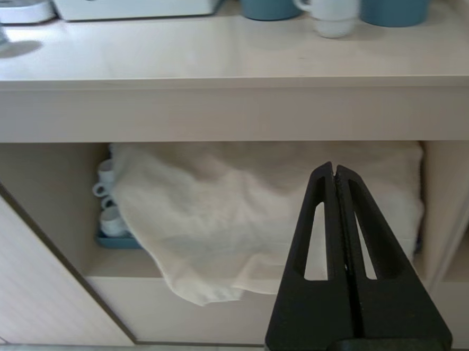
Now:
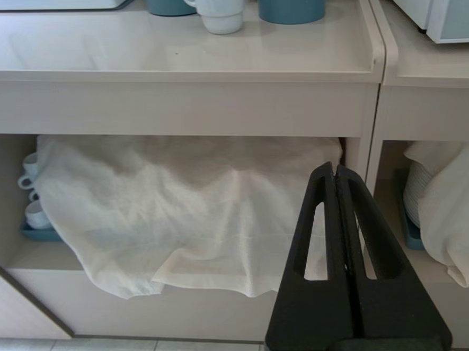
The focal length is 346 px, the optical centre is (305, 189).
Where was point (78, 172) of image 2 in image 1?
[156, 179]
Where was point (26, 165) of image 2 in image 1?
[101, 172]
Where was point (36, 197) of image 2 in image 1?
[110, 204]
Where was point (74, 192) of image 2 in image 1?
[153, 199]
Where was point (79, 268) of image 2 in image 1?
[157, 275]
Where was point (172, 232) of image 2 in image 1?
[251, 237]
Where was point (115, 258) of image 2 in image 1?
[193, 265]
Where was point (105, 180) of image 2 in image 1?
[184, 187]
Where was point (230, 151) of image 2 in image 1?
[311, 155]
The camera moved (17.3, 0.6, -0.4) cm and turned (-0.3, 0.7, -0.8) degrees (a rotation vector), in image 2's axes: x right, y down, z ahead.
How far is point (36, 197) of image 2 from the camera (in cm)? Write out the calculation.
Match in image 1: (110, 204)
Lens distortion: small
Corrected for the turn = (110, 204) rotated by (0.3, -0.7, 0.8) degrees = (104, 200)
Disparity in x = 104 - 36 = 68 px
Pixels from centre = 104 - 305 = -201 px
Depth = (focal length * move right - pixels from centre * move ahead) / disparity = (346 * 17.3 - (-201) * (-0.4)) / 68 = (5985.8 - 80.4) / 68 = 5905.4 / 68 = 86.8 cm
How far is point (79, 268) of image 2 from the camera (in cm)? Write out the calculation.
Match in image 1: (157, 275)
Lens distortion: small
Corrected for the turn = (157, 275) rotated by (0.3, -0.7, 0.8) degrees = (151, 271)
Disparity in x = 151 - 79 = 72 px
Pixels from centre = 151 - 305 = -154 px
Depth = (focal length * move right - pixels from centre * move ahead) / disparity = (346 * 17.3 - (-154) * (-0.4)) / 72 = (5985.8 - 61.6) / 72 = 5924.2 / 72 = 82.3 cm
